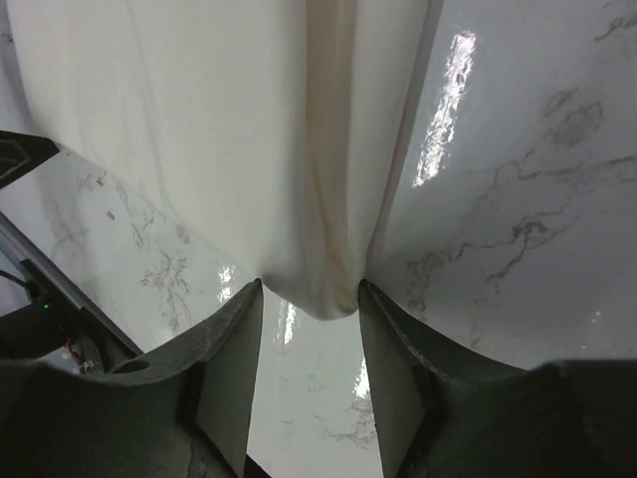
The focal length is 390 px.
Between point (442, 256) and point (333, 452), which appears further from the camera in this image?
point (333, 452)

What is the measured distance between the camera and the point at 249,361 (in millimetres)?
107

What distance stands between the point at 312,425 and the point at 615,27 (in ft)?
0.70

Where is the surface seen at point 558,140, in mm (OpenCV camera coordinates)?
(60, -24, 95)

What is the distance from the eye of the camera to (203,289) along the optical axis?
0.24 metres

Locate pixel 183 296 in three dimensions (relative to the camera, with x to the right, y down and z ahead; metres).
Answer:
(-0.088, 0.037, 0.257)

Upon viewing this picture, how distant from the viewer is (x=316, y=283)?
139mm

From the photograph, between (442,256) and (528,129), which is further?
(442,256)

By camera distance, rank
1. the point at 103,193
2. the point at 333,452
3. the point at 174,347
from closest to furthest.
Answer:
the point at 174,347
the point at 333,452
the point at 103,193

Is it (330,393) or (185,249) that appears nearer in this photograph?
(330,393)

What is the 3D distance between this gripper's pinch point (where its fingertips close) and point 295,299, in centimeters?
0.7

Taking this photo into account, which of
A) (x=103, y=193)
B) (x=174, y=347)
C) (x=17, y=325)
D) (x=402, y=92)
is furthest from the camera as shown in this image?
(x=17, y=325)

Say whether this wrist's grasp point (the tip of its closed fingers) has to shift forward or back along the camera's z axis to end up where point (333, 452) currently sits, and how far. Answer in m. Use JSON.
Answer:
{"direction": "forward", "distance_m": 0.064}

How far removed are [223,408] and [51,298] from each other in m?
0.47

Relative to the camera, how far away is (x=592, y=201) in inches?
3.75

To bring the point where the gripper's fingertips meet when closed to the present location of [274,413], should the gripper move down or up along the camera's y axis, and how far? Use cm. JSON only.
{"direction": "down", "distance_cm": 8.7}

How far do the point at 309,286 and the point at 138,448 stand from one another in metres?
0.09

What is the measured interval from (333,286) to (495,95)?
0.08 meters

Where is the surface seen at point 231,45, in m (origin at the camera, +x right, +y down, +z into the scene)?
(-0.027, -0.062, 0.124)

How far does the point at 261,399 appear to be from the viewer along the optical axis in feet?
0.80

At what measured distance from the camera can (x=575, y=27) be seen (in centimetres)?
8.5

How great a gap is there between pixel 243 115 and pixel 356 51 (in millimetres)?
45

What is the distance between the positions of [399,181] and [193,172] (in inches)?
3.38

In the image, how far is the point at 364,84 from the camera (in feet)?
0.36

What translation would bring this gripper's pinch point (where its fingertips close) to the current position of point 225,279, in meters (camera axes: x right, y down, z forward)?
(-0.049, 0.001, 0.068)

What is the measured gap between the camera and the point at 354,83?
110 mm

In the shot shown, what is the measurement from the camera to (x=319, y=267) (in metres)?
0.14
